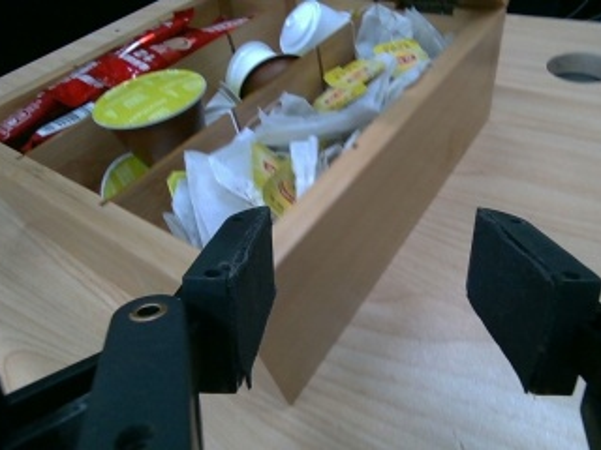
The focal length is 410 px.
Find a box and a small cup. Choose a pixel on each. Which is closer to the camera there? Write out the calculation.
Box: pixel (340, 233), depth ≈ 15.3 cm
Small cup: pixel (151, 109), depth ≈ 18.1 cm
Depths: 15.3 < 18.1
Closer: box
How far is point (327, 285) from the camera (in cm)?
15.8
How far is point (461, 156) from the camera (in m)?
0.26
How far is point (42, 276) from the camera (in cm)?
23.6
